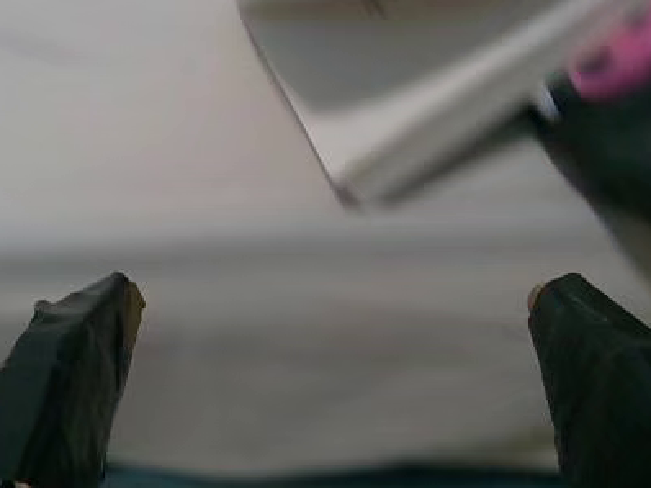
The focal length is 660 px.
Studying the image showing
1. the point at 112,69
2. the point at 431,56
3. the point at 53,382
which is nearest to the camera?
the point at 53,382

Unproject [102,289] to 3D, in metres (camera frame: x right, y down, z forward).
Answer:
(-0.034, 0.007, 0.098)

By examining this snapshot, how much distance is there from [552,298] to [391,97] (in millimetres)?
121

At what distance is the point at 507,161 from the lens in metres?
0.229

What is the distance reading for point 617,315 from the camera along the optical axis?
9.4cm

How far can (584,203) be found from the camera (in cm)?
22.2

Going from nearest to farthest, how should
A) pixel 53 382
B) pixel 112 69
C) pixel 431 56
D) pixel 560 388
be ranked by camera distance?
1. pixel 53 382
2. pixel 560 388
3. pixel 431 56
4. pixel 112 69

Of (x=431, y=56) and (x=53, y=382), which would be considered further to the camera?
(x=431, y=56)

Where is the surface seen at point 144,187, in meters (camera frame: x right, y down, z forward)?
(-0.072, -0.023, 0.258)

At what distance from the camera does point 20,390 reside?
70 mm

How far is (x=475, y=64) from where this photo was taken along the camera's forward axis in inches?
7.92

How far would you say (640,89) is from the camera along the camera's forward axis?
0.198m

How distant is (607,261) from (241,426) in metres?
0.154

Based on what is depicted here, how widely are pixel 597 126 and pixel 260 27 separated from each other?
0.430 ft

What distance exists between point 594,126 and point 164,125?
0.543 ft

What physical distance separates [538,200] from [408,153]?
4.7 cm

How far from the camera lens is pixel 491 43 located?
20.1 cm

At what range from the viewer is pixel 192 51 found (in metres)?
0.301

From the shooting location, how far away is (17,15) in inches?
14.09

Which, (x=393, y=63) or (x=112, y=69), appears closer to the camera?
(x=393, y=63)

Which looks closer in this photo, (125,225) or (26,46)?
(125,225)

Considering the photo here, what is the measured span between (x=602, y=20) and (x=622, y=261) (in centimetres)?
7.4

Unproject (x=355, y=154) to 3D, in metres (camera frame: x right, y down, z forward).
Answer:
(0.009, -0.029, 0.213)
